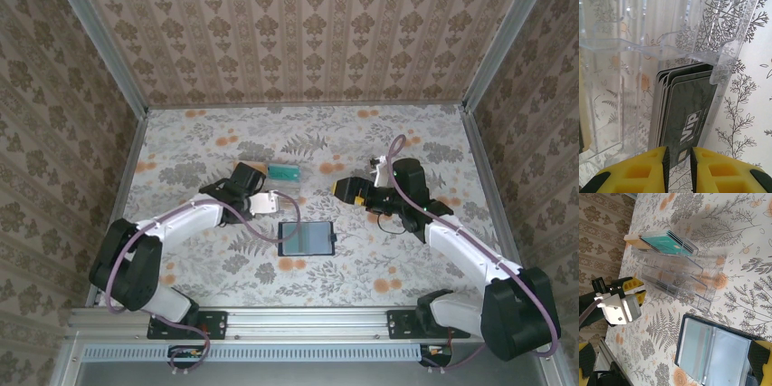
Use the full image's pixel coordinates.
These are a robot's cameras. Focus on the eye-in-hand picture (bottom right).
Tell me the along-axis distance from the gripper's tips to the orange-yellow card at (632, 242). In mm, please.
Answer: 273 mm
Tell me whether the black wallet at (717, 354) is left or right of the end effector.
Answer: right
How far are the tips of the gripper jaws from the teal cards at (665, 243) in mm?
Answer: 187 mm
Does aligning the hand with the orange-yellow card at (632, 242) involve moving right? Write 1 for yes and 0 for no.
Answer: 0
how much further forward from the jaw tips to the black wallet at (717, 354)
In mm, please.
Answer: 106 mm
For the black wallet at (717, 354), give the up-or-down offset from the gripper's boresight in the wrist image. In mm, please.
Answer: down: 121 mm
